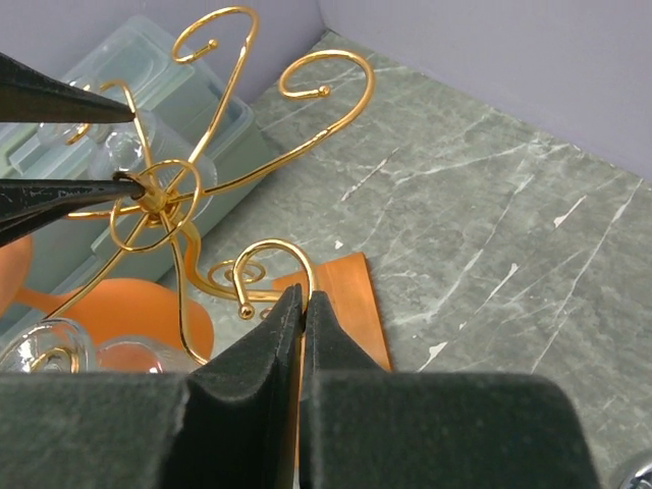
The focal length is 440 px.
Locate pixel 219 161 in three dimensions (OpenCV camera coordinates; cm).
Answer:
(-13.6, -10.6, 56.1)

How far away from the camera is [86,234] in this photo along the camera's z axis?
521 mm

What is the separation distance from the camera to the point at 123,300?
285mm

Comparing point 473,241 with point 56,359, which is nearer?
point 56,359

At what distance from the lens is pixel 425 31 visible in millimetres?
580

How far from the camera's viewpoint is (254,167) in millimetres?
620

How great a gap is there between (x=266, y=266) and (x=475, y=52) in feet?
1.223

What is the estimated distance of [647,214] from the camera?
0.450m

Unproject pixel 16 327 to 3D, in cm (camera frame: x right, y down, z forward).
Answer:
(-37.6, 10.1, 53.0)

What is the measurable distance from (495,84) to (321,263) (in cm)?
31.2

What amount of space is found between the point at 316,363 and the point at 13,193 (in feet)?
0.483

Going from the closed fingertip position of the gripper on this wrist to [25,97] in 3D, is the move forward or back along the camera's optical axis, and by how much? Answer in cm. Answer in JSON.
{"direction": "forward", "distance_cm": 3.0}

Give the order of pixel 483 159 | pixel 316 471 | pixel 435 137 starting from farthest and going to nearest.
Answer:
1. pixel 435 137
2. pixel 483 159
3. pixel 316 471

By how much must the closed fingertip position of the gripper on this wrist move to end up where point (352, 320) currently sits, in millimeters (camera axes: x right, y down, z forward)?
(36, 65, 339)

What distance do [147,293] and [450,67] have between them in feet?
1.616

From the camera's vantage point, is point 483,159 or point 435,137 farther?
point 435,137

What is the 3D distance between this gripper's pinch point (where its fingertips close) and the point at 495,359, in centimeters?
35.2

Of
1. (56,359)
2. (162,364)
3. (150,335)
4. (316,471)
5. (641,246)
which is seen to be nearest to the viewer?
(316,471)

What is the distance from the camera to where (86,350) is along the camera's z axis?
17.1cm

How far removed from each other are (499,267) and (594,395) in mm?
149

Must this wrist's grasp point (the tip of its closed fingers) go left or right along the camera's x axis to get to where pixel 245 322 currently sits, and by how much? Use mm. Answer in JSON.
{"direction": "left", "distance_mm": 96}

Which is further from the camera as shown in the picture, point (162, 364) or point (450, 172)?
point (450, 172)

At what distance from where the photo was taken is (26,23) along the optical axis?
0.528m

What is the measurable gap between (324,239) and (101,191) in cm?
39.1

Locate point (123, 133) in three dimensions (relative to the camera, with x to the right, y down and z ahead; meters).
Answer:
(-0.138, -0.075, 0.299)

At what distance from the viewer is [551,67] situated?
18.31 inches

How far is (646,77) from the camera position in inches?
15.50
